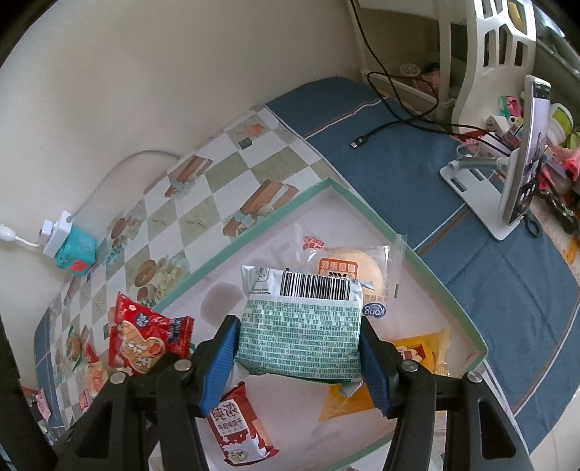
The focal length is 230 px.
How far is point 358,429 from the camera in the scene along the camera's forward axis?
5.61 inches

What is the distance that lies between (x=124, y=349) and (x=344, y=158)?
0.313 m

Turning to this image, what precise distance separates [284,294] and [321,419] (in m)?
0.144

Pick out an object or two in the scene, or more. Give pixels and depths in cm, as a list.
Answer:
- green-and-silver packet (301, 332): 9.7 cm
- yellow packet (423, 349): 13.1 cm
- wrapped bun (346, 268): 16.8 cm
- red milk-biscuit packet (236, 427): 14.8 cm

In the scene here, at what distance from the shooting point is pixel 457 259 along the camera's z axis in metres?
0.190

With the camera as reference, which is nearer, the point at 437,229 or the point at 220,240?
the point at 437,229

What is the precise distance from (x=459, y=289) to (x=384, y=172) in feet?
0.524

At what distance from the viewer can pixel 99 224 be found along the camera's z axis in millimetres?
397

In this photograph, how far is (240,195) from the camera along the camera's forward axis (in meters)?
0.308

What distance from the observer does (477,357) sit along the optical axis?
4.95 inches

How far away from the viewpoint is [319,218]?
0.252 m

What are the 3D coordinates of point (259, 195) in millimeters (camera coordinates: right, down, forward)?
(-39, -51, 296)

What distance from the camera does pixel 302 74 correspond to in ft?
1.339

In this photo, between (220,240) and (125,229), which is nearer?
(220,240)

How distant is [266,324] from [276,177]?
0.766ft

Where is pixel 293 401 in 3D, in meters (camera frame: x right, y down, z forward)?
(0.002, 0.148, 0.171)

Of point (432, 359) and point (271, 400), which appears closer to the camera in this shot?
point (432, 359)

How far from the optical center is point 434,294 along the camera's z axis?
6.73 inches
